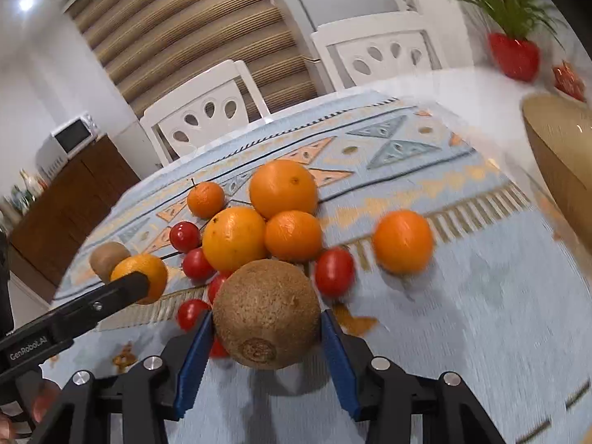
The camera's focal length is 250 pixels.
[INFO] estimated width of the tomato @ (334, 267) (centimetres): 2.5
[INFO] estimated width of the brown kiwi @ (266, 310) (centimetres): 5.1
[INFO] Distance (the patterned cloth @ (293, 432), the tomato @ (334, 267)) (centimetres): 10.0
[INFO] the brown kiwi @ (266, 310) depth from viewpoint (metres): 0.105
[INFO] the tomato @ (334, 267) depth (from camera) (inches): 5.8
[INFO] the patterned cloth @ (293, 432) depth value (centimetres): 11.3
